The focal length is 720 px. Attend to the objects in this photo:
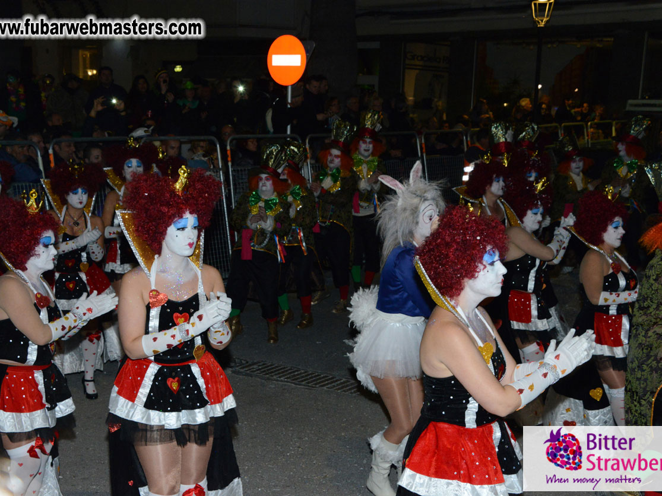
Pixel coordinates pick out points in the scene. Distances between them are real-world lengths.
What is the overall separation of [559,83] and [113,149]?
16759 millimetres

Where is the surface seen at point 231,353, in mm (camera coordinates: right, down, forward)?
(-1025, 1089, 7413)

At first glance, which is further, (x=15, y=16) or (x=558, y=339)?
(x=15, y=16)

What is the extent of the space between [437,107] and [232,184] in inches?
573

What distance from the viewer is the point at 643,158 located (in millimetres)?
10330

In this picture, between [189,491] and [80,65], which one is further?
[80,65]

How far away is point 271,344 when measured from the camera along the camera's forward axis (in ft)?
25.4

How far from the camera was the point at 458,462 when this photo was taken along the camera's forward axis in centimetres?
320

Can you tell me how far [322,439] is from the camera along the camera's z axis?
551 cm

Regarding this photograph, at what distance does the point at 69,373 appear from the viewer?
6630mm

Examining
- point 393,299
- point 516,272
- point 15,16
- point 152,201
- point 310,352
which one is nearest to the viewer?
point 152,201

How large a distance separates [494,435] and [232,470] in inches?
59.1

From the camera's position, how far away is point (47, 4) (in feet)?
67.6

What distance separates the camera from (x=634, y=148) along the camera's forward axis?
10290mm

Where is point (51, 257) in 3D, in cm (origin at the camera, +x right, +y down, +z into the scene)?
(-166, 6, 425)

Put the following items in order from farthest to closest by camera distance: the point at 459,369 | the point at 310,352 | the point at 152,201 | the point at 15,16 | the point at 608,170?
the point at 15,16, the point at 608,170, the point at 310,352, the point at 152,201, the point at 459,369

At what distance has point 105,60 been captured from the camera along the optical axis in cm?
2192

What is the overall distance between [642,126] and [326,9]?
19.6ft

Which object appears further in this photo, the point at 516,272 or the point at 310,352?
the point at 310,352

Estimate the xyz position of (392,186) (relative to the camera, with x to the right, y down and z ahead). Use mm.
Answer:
(424, -426, 4985)

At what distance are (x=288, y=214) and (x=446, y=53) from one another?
16.3m

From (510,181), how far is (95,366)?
13.1 feet

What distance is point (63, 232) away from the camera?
5.92 metres
